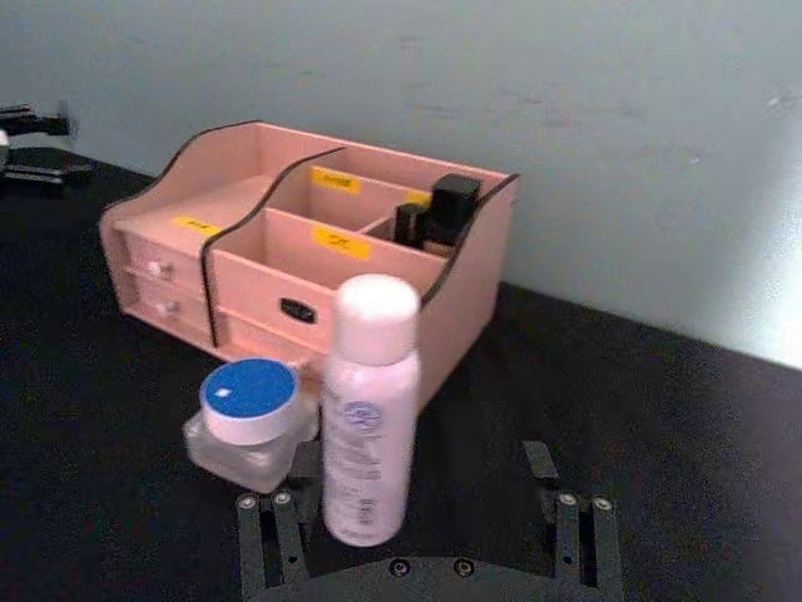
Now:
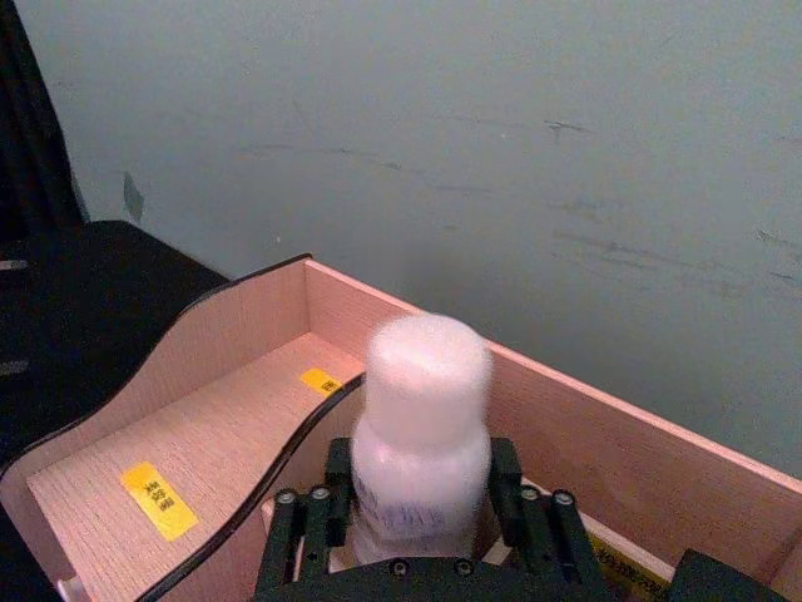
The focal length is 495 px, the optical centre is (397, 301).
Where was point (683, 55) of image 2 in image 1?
[459, 0]
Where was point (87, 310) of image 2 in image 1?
[56, 198]
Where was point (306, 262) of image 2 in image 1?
[257, 124]
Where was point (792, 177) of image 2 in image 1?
[509, 61]
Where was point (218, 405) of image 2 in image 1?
[214, 199]
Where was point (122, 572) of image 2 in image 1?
[187, 243]
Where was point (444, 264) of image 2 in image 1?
[343, 137]
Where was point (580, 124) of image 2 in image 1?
[415, 39]
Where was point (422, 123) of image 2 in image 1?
[326, 42]
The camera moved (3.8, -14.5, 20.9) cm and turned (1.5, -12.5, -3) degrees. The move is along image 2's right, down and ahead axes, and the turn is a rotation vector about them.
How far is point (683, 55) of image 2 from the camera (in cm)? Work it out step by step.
Same point in image 1: (459, 0)
Lens distortion: small
Without the rotation = (459, 0) rotated by (-1.5, 12.5, 3) degrees = (588, 8)
Parallax in x = 588 − 683 = -95 px
Pixels from centre = 588 − 397 = 191 px
Depth = (focal length × move right − pixels from centre × move ahead) / parallax = (495 × 3.8 − 191 × 20.9) / (-95) = (1881 − 3991.9) / (-95) = -2110.9 / (-95) = 22.2 cm
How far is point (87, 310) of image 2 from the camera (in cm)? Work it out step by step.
Same point in image 1: (56, 198)
Lens distortion: small
Without the rotation = (56, 198) rotated by (-1.5, 12.5, 3) degrees = (202, 209)
Parallax in x = 202 − 87 = 115 px
Pixels from centre = 202 − 397 = -195 px
Depth = (focal length × move right − pixels from centre × move ahead) / parallax = (495 × 3.8 − (-195) × 20.9) / 115 = (1881 − (-4075.5)) / 115 = 5956.5 / 115 = 51.8 cm
